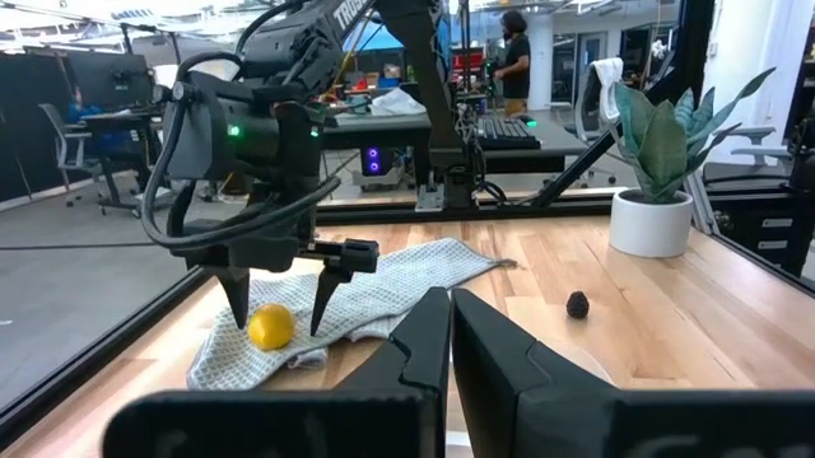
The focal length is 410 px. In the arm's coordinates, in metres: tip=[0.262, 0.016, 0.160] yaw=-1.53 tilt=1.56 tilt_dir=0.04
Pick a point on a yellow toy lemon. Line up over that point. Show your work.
Yellow toy lemon: at (270, 330)
Spot straight below the gripper: below the image
Gap right in the image ≈ -0.156 m
Gap up in the image ≈ 0.241 m
Image right, in the arm's axes = (cos(yaw), sin(yaw)) = (cos(-1.53), sin(-1.53)) = (0.041, -0.999)
Image up, in the arm's axes = (-sin(yaw), cos(yaw)) = (0.999, 0.041)
Move = gap right · image right + gap up · image up = -0.156 · (0.041, -0.999) + 0.241 · (0.999, 0.041) = (0.234, 0.166) m
Goal = tip + move = (0.262, 0.016) + (0.234, 0.166) = (0.496, 0.182) m
Distance to move = √(0.234² + 0.166²) = 0.287 m
Lined up to begin with (within 0.02 m)? 0.287 ≥ 0.02, so no
